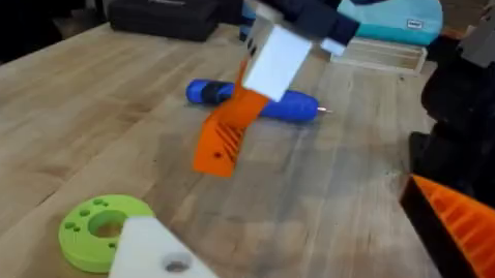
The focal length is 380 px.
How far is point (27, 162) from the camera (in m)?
0.455
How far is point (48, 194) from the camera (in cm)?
41.2
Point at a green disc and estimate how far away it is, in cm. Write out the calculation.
Position in the image: (91, 225)
Edges: (72, 262), (125, 195)
Apparent size = √((125 − 72)² + (262 − 195)²) = 85 px
Actual size ≈ 8.5 cm
Depth = focal length × actual size / apparent size = 380 × 8.5 / 85 = 38.0 cm
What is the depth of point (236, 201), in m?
0.427
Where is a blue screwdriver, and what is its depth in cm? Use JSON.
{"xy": [298, 109], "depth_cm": 55.8}
